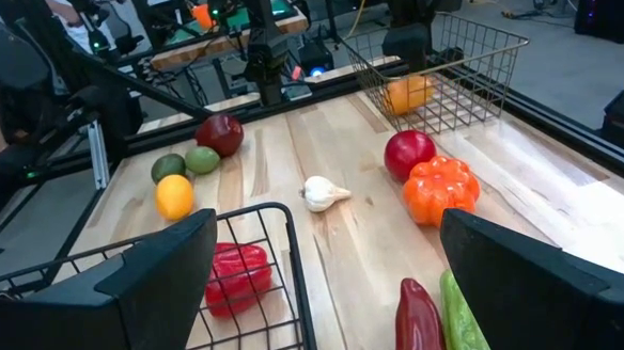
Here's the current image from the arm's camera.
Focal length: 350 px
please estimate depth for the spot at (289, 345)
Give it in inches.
Approximately 12.6 inches.
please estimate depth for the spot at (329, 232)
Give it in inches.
Approximately 16.9 inches.
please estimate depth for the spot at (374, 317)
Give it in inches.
Approximately 12.8 inches.
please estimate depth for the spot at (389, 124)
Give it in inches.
Approximately 24.2 inches.
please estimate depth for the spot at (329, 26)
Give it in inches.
Approximately 146.6 inches.
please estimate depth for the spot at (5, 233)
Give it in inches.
Approximately 88.1 inches.
